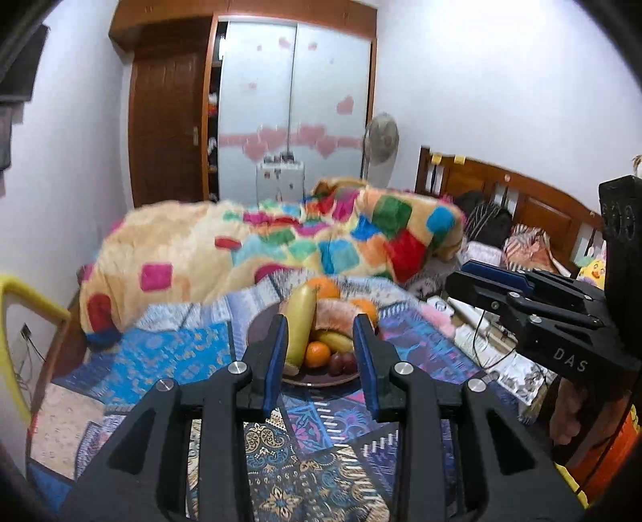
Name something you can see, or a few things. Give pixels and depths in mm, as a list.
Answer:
- peeled pomelo [335, 315]: 314 mm
- banana [336, 340]: 305 mm
- wooden headboard [522, 193]: 964 mm
- long yellow fruit [302, 321]: 291 mm
- colourful patchwork duvet [281, 249]: 695 mm

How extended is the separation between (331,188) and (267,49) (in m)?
1.537

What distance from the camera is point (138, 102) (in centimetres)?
160.1

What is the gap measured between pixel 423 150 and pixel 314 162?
968mm

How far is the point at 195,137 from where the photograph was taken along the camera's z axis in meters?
2.047

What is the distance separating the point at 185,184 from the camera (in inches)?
86.96

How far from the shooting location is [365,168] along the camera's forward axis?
2096 mm

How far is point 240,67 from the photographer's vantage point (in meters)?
1.493

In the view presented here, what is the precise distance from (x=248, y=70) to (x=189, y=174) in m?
1.211

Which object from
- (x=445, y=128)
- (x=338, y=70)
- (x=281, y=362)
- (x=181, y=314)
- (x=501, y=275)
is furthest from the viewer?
(x=338, y=70)

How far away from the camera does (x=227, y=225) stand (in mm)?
811

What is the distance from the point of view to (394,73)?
1645 mm

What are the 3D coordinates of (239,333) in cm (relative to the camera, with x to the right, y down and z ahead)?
(-12.6, 11.5, 35.3)

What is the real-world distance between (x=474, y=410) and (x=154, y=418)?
0.094 meters

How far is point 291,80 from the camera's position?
1689 millimetres

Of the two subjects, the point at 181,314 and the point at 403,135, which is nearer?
the point at 181,314

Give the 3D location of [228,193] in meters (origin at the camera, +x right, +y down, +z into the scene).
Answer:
(-0.794, -0.552, 1.941)

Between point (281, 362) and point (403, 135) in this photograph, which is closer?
point (281, 362)
